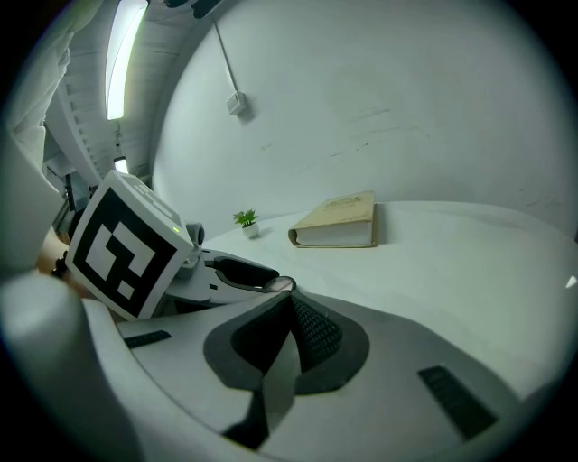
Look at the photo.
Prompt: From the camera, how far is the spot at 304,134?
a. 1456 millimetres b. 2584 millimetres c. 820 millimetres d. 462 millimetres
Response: d

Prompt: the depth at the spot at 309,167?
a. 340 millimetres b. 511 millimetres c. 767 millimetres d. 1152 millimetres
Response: b

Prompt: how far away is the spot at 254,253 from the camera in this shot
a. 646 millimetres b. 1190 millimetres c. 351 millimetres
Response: c

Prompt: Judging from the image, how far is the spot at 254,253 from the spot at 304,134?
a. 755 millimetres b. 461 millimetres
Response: b

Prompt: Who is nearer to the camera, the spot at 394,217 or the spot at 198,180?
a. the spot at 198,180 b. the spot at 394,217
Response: b

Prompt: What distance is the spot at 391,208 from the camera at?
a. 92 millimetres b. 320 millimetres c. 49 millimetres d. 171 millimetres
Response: b

